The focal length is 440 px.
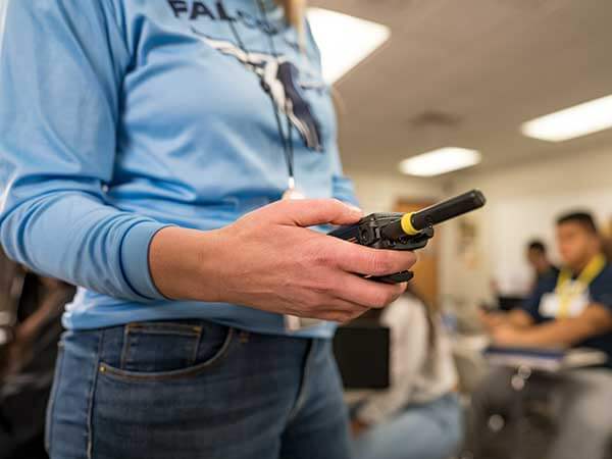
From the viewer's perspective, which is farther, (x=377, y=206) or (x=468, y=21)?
(x=377, y=206)

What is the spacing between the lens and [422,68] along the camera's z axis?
6.80 ft

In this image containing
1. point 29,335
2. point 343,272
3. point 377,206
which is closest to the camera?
point 343,272

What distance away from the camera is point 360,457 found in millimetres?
1287

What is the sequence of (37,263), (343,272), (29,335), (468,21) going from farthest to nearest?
(29,335), (468,21), (37,263), (343,272)

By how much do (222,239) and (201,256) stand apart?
0.02 meters

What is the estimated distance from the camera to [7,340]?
4.63 ft

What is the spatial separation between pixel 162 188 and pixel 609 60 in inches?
24.8

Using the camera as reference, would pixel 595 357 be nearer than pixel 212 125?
No

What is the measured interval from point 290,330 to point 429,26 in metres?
1.35

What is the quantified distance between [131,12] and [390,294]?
0.34 metres

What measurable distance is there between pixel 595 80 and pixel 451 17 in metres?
0.39

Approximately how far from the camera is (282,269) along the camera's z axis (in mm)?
291

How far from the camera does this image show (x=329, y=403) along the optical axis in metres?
0.52

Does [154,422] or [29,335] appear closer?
[154,422]

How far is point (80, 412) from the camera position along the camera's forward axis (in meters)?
0.37

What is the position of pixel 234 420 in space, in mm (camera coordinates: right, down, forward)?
(-65, 172, 396)

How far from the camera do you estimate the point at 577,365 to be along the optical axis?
5.96 ft

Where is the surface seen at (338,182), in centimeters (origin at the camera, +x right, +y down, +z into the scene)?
(4, -6, 58)

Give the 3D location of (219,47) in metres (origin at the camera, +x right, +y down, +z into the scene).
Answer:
(-0.09, -0.19, 0.45)

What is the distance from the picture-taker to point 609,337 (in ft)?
6.15

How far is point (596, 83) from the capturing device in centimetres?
77

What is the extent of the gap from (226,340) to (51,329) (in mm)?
1049
